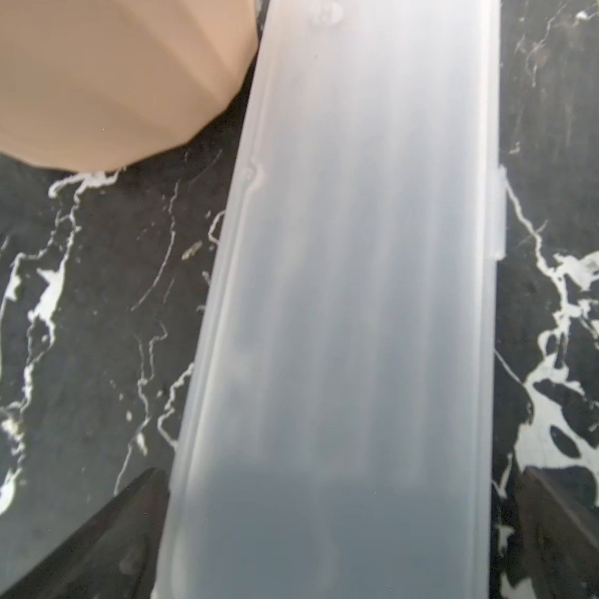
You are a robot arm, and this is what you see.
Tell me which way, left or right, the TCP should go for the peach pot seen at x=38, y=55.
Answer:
Left
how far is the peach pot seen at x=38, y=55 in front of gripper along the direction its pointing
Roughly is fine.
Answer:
2 centimetres
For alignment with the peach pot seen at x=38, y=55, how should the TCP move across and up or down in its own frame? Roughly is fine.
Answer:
Left 6 centimetres / up 9 centimetres
